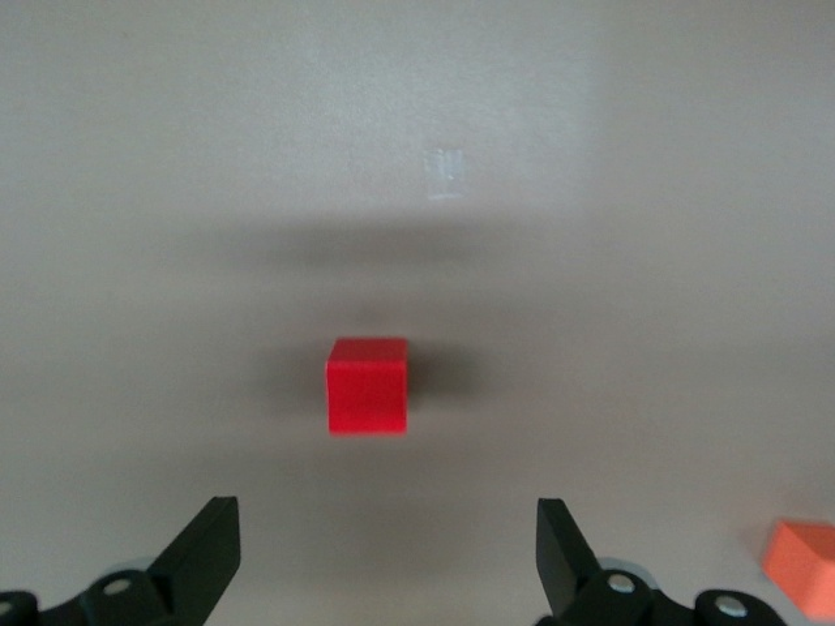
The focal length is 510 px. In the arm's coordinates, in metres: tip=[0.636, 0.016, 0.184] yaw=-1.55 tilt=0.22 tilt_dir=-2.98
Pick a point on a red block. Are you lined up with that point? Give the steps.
Red block: at (367, 365)
Where the gripper would land: (397, 324)
Error right in the picture ≈ -0.017 m
Error up in the picture ≈ -0.011 m
Picture right, in the arm's axes = (cos(yaw), sin(yaw)) = (cos(-1.55), sin(-1.55)) = (0.021, -1.000)
Picture up, in the arm's axes = (-sin(yaw), cos(yaw)) = (1.000, 0.021)
Move = error right * picture right + error up * picture up = -0.017 * (0.021, -1.000) + (-0.011) * (1.000, 0.021) = (-0.011, 0.017) m
Target = tip + move = (0.636, 0.016) + (-0.011, 0.017) = (0.625, 0.033) m
Distance to move = sqrt((-0.011)^2 + 0.017^2) = 0.02025 m
Lined up (within 0.02 m)? 0.02025 >= 0.02, so no
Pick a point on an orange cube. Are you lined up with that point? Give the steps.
Orange cube: at (799, 561)
Where the gripper would land: (397, 324)
Error right in the picture ≈ 0.308 m
Error up in the picture ≈ -0.194 m
Picture right, in the arm's axes = (cos(yaw), sin(yaw)) = (cos(-1.55), sin(-1.55)) = (0.021, -1.000)
Picture up, in the arm's axes = (-sin(yaw), cos(yaw)) = (1.000, 0.021)
Move = error right * picture right + error up * picture up = 0.308 * (0.021, -1.000) + (-0.194) * (1.000, 0.021) = (-0.188, -0.312) m
Target = tip + move = (0.636, 0.016) + (-0.188, -0.312) = (0.448, -0.296) m
Distance to move = sqrt((-0.188)^2 + (-0.312)^2) = 0.364 m
Lined up (within 0.02 m)? 0.364 >= 0.02, so no
